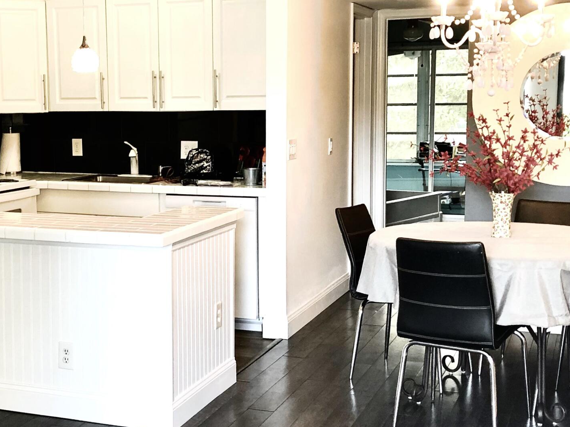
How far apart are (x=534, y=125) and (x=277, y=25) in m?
1.77

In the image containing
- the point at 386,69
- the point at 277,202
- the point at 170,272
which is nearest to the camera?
the point at 170,272

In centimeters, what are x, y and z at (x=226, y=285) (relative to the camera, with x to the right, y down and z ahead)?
(-30, 37, 478)

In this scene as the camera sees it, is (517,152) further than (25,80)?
No

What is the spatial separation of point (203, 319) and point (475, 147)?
8.48ft

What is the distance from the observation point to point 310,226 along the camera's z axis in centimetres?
636

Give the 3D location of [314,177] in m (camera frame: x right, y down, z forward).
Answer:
(0.20, -0.24, 6.39)

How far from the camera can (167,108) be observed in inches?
252

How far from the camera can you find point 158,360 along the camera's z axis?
414 centimetres

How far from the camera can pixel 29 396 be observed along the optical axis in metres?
4.33

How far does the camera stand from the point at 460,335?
13.7ft

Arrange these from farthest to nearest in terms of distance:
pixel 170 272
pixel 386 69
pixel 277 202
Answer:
pixel 386 69 > pixel 277 202 > pixel 170 272

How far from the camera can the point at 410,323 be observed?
4289 millimetres

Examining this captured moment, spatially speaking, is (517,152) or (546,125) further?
(546,125)

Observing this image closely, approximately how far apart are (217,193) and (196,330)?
1.63 metres

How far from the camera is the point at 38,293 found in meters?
4.26

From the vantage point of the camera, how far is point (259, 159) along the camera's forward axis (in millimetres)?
6528

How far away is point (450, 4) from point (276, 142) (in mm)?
1903

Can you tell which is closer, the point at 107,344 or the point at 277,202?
the point at 107,344

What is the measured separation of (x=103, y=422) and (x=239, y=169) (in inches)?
108

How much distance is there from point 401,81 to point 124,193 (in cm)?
251

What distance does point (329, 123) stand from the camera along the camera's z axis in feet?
21.8

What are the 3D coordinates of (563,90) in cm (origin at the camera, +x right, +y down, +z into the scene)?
(171, -76, 598)
